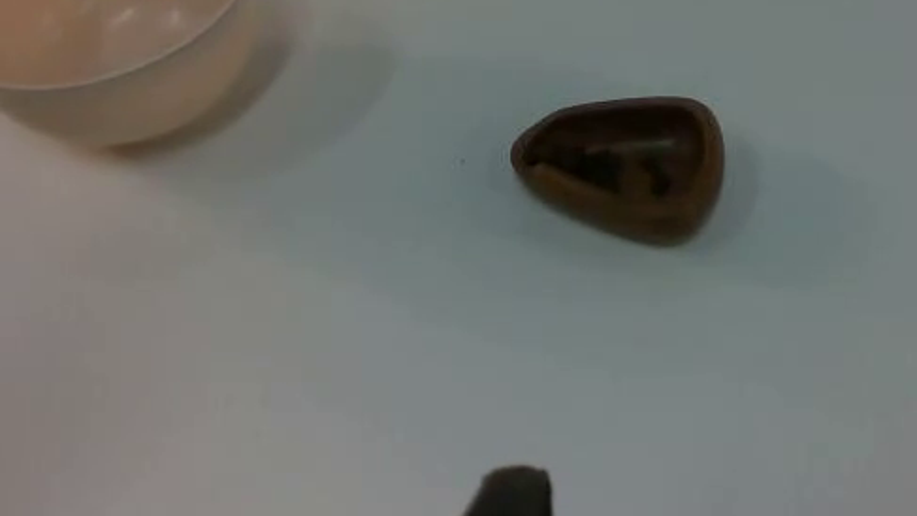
Estimate depth: the cup. A rough figure will do.
51 cm
What is the maximum extent of the cup? A rough figure will do.
9 cm
Guess how far the bowl is from the lens. A rough figure will do.
59 cm
